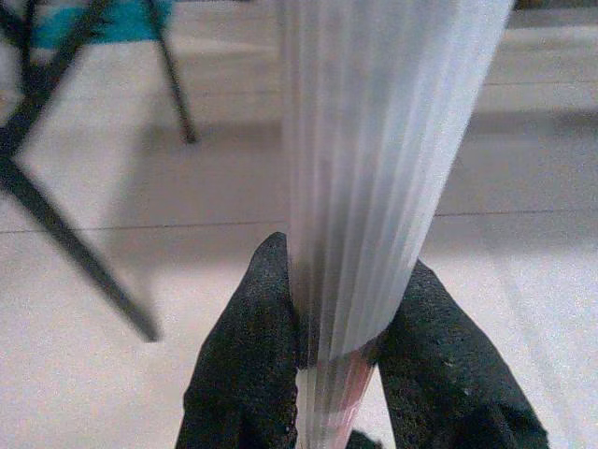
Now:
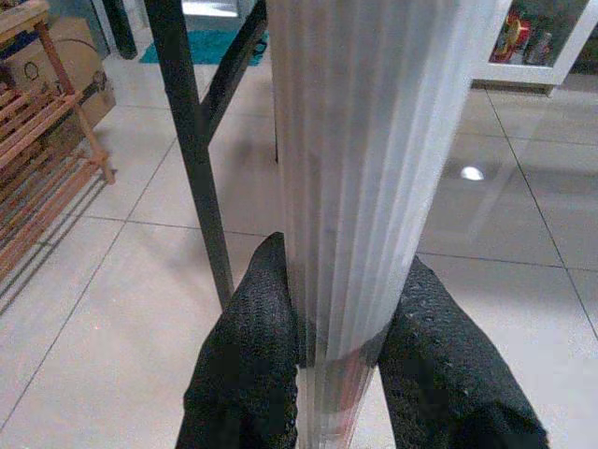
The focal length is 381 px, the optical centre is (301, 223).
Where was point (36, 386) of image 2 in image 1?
out of view
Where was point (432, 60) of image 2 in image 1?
on the gripper
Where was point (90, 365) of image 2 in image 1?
out of view
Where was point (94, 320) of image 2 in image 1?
out of view
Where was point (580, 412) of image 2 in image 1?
hidden
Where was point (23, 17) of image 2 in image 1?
out of view
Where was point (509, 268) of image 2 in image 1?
hidden
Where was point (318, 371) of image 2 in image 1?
on the gripper
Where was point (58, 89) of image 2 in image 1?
out of view
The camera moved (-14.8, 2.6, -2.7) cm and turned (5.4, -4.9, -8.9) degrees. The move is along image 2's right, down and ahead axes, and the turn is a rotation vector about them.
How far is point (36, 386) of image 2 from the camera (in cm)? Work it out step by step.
Same point in image 1: out of view, so can't triangulate
Depth ≈ 74.9 cm
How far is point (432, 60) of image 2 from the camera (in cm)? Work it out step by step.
Same point in image 1: it moves with the camera, so can't triangulate
Depth ≈ 4.6 cm
